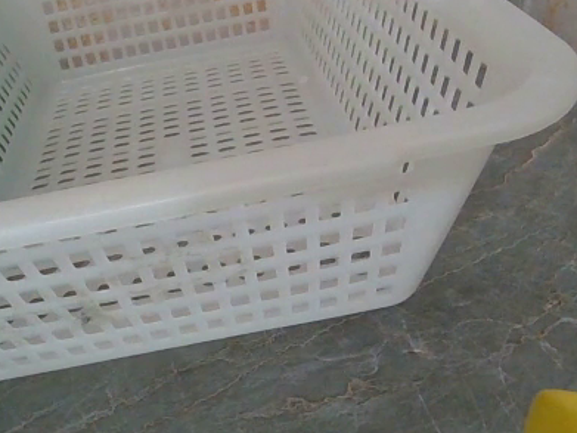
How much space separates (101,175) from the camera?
321 mm

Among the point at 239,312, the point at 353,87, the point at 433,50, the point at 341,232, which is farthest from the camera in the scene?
the point at 353,87

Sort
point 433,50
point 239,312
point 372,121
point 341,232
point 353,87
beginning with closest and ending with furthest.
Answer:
point 341,232 < point 239,312 < point 433,50 < point 372,121 < point 353,87

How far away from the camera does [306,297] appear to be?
0.21m

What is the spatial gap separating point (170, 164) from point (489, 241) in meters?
0.17

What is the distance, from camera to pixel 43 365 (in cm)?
21.3

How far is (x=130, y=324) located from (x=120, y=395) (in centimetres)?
3.8

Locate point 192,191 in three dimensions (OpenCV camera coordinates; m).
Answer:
(-0.022, -0.006, 0.133)

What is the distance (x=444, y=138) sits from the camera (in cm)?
14.1

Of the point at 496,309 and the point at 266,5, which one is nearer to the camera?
the point at 496,309

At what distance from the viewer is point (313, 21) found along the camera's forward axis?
0.39 meters

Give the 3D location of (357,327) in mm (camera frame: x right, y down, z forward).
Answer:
(27, 44, 232)

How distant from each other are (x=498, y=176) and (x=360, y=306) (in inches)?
4.71

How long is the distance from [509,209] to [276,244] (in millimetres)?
152

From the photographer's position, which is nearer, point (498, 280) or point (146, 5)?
point (498, 280)

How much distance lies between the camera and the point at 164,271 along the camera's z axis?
0.17 metres

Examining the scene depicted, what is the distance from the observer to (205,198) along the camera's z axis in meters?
0.13

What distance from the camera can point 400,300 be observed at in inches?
9.03

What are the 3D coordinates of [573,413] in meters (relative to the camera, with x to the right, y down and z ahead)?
(0.040, 0.028, 0.087)

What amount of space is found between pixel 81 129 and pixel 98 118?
0.01 meters

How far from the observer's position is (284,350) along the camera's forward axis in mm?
226

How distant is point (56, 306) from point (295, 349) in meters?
0.09
